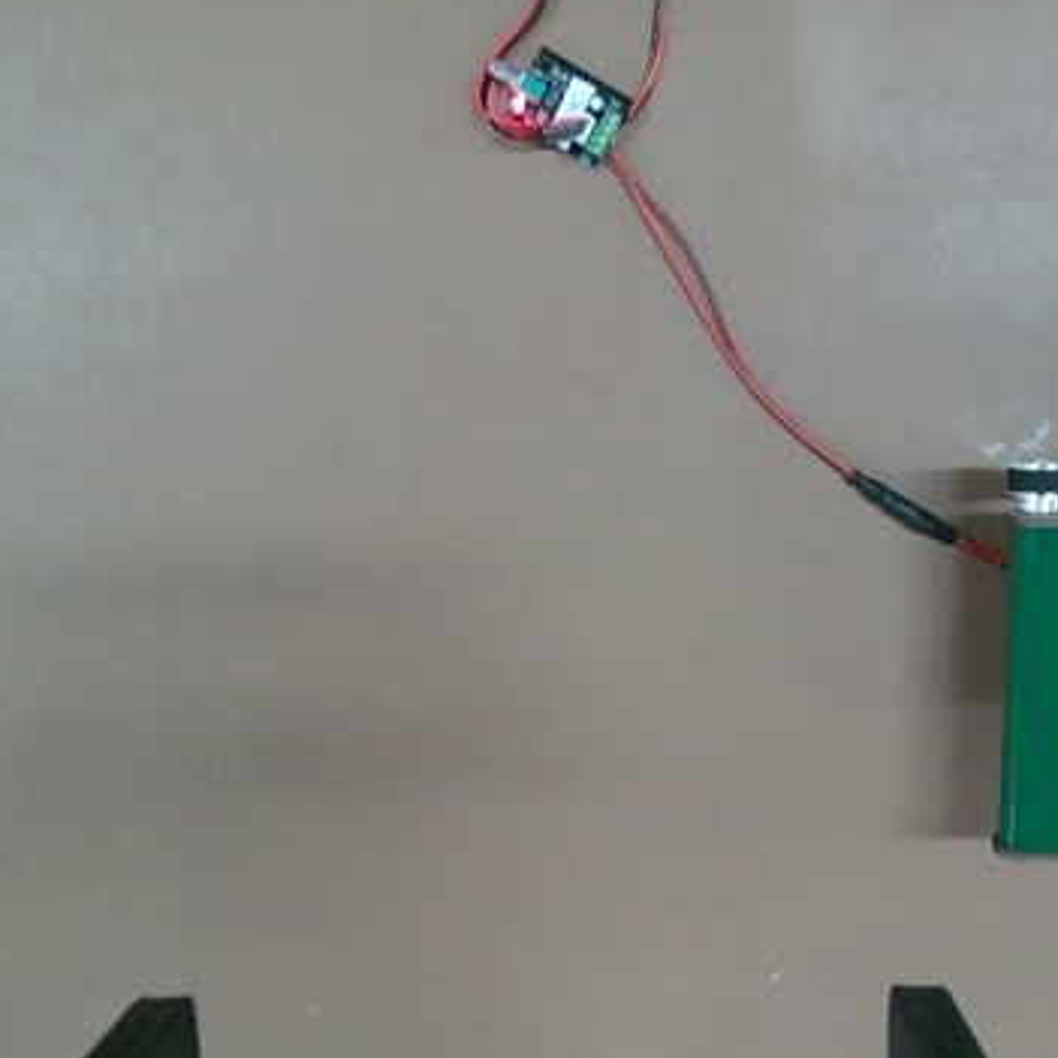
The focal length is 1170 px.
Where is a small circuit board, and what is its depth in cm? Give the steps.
Location: (577, 113)
Endpoints: (510, 74), (615, 138)
Size in the image = √((615 - 510)² + (138 - 74)²) = 123 px
True size ≈ 5.6 cm
Depth = focal length · true size / size in the image = 1170 · 5.6 / 123 = 53.3 cm
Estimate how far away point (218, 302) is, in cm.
56.1
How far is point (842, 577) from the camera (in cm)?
57.6
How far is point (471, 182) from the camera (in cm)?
54.6
